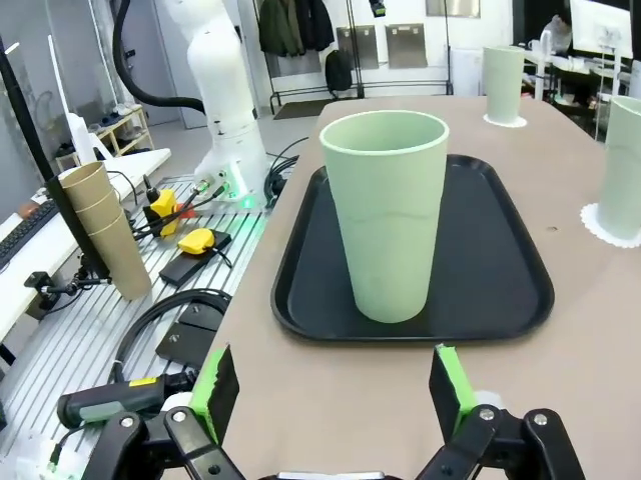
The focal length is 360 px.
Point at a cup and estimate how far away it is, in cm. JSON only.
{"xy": [385, 215], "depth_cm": 23.0}
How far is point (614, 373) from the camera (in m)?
0.215
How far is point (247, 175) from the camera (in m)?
0.793
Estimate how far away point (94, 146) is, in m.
0.965
